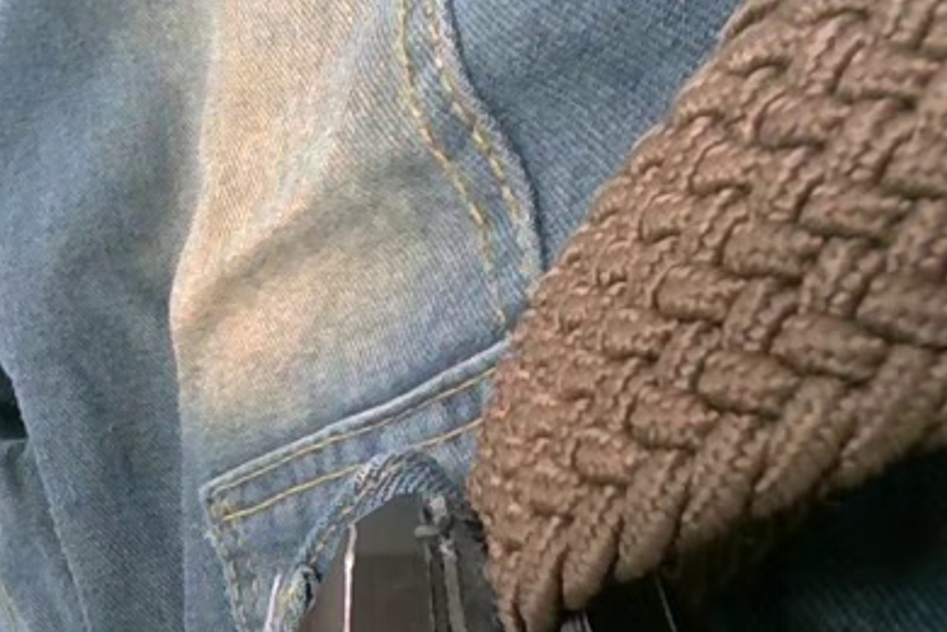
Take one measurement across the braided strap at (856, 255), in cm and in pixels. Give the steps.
Actual span ≈ 3.4 cm
Endpoints: (746, 1), (940, 446)
Apparent span = √((940 - 746)² + (446 - 1)²) = 485 px
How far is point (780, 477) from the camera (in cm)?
6.2
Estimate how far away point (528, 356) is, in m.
0.078
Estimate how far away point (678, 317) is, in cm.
6.5
